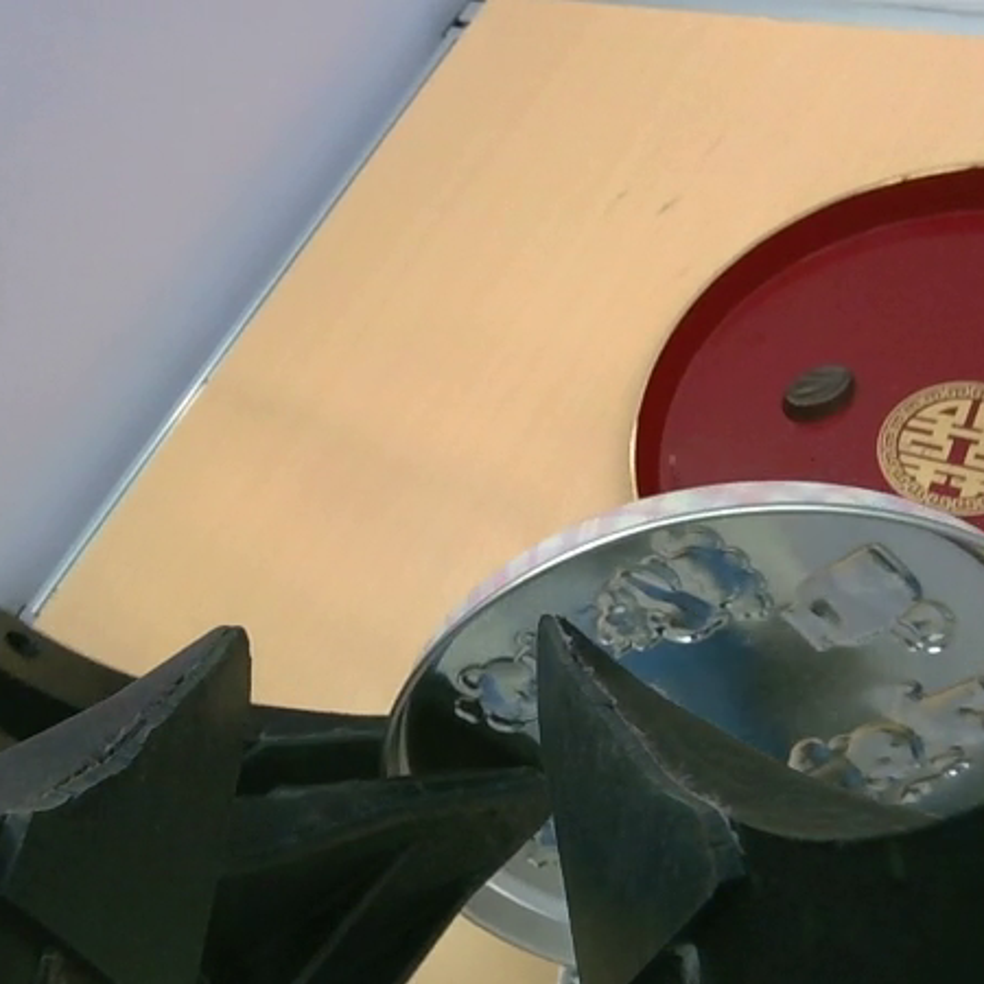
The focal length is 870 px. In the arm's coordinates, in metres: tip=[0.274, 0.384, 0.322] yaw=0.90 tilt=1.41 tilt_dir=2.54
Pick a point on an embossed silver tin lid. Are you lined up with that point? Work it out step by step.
Embossed silver tin lid: pixel (847, 628)
Going straight down, the gripper lands at: (445, 685)
Error right in the image ~ 0.073 m
Error up in the image ~ 0.004 m
Image right, in the arm's axes = (cos(yaw), sin(yaw)) = (cos(0.90), sin(0.90)) = (0.622, 0.783)
Image up, in the arm's axes = (-sin(yaw), cos(yaw)) = (-0.783, 0.622)
Move = error right * image right + error up * image up = 0.073 * (0.622, 0.783) + 0.004 * (-0.783, 0.622) = (0.042, 0.060) m
New position = tip + move = (0.274, 0.384) + (0.042, 0.060) = (0.316, 0.444) m
Distance to move = sqrt(0.042**2 + 0.060**2) = 0.073 m
Lined up (within 0.02 m)? 0.073 >= 0.02, so no
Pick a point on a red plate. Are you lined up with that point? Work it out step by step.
Red plate: pixel (958, 289)
Going straight down, the gripper lands at: (445, 685)
Error right in the image ~ 0.182 m
Error up in the image ~ 0.261 m
Image right, in the arm's axes = (cos(yaw), sin(yaw)) = (cos(0.90), sin(0.90)) = (0.622, 0.783)
Image up, in the arm's axes = (-sin(yaw), cos(yaw)) = (-0.783, 0.622)
Move = error right * image right + error up * image up = 0.182 * (0.622, 0.783) + 0.261 * (-0.783, 0.622) = (-0.091, 0.305) m
New position = tip + move = (0.274, 0.384) + (-0.091, 0.305) = (0.183, 0.689) m
Distance to move = sqrt((-0.091)**2 + 0.305**2) = 0.318 m
Lined up (within 0.02 m)? 0.318 >= 0.02, so no
